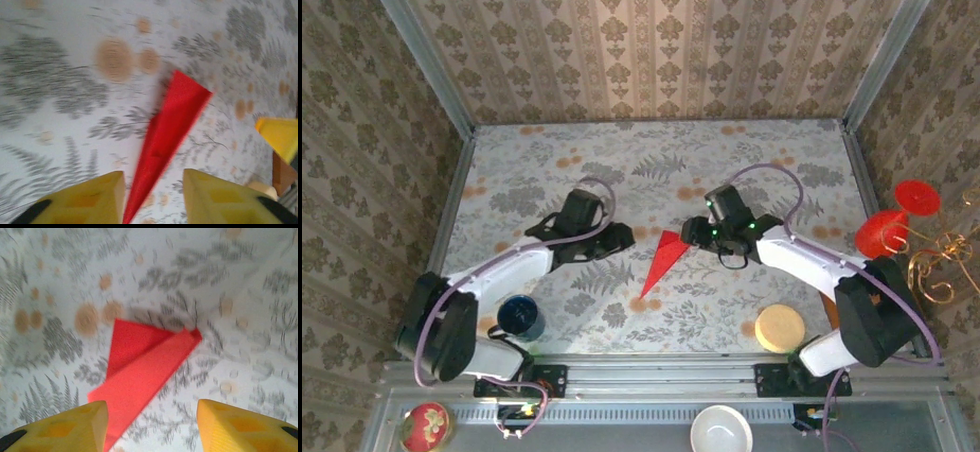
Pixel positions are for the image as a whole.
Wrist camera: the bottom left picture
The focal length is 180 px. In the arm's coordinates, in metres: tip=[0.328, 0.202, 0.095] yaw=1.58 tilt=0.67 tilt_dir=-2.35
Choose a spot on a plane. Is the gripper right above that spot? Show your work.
Plane: at (140, 372)
Where the gripper would land: (195, 380)
Offset right in the picture ≈ -0.044 m
Offset up in the picture ≈ 0.007 m
Picture right, in the arm's axes = (cos(yaw), sin(yaw)) = (cos(1.58), sin(1.58)) = (-0.009, 1.000)
Picture up, in the arm's axes = (-sin(yaw), cos(yaw)) = (-1.000, -0.009)
Move = offset right × picture right + offset up × picture up = -0.044 × (-0.009, 1.000) + 0.007 × (-1.000, -0.009) = (-0.007, -0.044) m
New position = tip + move = (0.328, 0.202) + (-0.007, -0.044) = (0.321, 0.158) m
Distance to move = √((-0.007)² + (-0.044)²) = 0.045 m
Lined up (within 0.02 m)? 0.045 ≥ 0.02, so no
